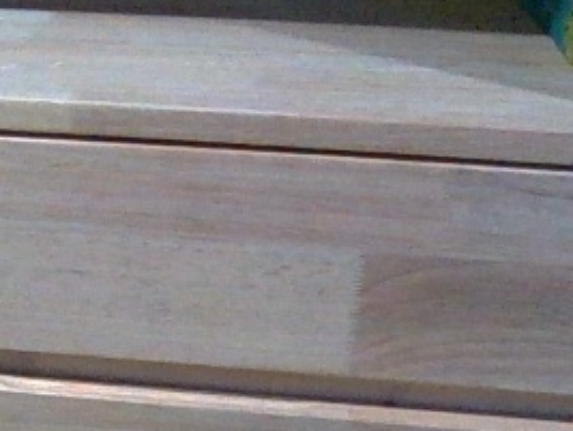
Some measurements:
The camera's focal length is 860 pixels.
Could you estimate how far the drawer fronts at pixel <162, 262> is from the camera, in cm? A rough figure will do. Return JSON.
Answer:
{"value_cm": 44}
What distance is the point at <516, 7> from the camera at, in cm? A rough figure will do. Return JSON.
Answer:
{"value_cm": 64}
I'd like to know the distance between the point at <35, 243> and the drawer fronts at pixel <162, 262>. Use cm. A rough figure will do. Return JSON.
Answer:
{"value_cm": 7}
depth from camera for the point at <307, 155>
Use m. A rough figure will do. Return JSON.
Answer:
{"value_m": 0.42}
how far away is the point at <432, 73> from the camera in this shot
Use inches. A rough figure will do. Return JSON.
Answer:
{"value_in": 19}
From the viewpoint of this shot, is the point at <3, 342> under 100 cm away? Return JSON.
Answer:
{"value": true}
